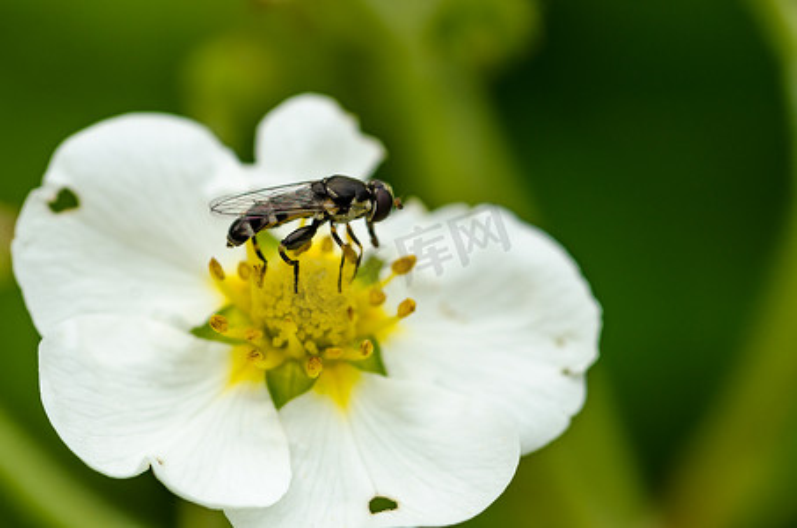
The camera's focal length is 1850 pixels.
the white petal at (x=162, y=410) distance from viewpoint - 7.7 centimetres
distance from camera to the fly at (x=312, y=206) - 7.9 centimetres
camera-to-surface at (x=685, y=215) distance - 11.4 centimetres
camera range to the surface at (x=695, y=300) - 11.3 centimetres
camera range to the surface at (x=460, y=92) - 11.1 centimetres
camera depth of the surface at (x=407, y=139) - 10.9 centimetres
